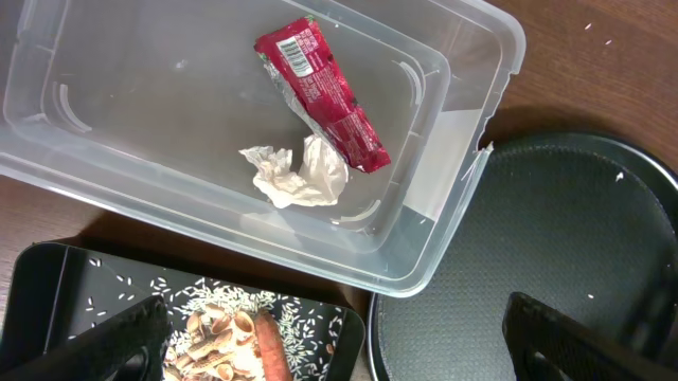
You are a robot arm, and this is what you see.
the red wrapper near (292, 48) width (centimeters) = 4.4
